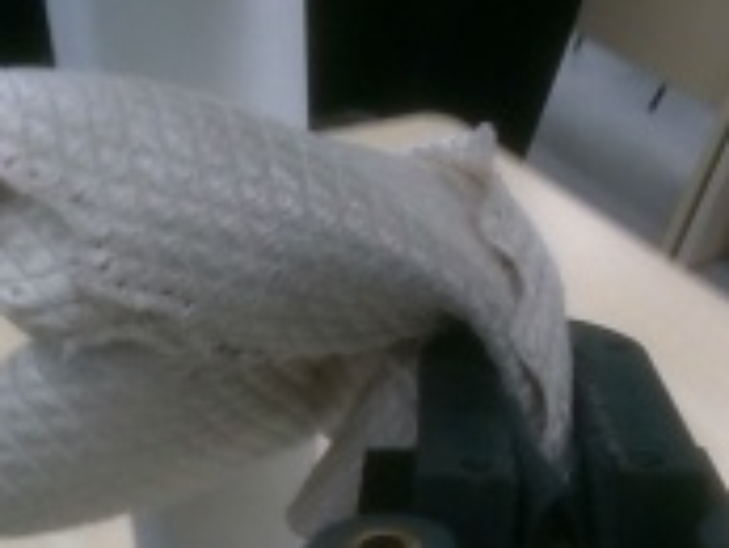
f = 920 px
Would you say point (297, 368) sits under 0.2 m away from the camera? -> Yep.
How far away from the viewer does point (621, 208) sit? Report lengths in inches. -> 81.7 in.
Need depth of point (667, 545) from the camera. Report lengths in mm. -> 72 mm.
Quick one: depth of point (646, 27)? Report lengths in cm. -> 177.9 cm.
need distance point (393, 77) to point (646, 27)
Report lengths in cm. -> 62.1 cm.
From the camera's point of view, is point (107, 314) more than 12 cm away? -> Nope.
